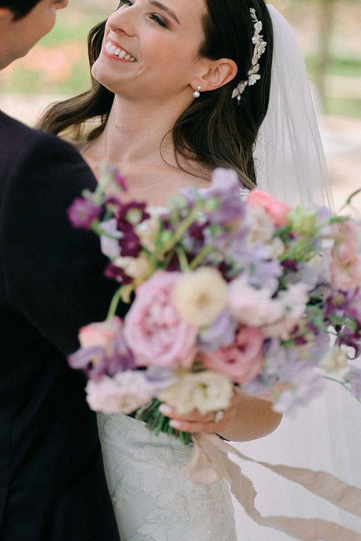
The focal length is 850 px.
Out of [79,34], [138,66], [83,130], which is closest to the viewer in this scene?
[138,66]

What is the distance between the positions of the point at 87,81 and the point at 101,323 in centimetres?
983

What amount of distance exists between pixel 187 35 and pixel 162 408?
140cm

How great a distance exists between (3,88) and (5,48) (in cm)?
895

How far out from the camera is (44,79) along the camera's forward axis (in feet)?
34.0

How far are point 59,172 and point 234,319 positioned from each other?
0.36 m

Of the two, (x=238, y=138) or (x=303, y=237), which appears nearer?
(x=303, y=237)

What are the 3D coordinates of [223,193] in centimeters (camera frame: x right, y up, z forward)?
(6, 12, 128)

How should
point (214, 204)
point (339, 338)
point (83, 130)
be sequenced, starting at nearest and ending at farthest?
point (214, 204) → point (339, 338) → point (83, 130)

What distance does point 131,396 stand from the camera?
1.30m

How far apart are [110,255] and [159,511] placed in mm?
991

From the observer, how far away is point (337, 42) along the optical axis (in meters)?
25.9

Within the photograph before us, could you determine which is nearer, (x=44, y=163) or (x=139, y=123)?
(x=44, y=163)

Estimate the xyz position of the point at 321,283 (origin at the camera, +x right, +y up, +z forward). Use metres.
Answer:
(0.24, -0.02, 1.51)

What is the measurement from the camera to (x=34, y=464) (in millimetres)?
1571

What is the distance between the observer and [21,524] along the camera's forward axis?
158 cm

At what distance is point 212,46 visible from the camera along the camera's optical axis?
256cm

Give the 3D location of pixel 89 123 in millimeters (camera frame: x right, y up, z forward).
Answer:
(-329, 532, 3040)

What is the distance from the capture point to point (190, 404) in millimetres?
1380

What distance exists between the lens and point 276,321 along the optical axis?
1.37 meters

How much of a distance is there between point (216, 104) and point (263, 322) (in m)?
1.51

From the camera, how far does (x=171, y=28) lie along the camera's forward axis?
98.4 inches

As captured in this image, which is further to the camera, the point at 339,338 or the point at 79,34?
the point at 79,34
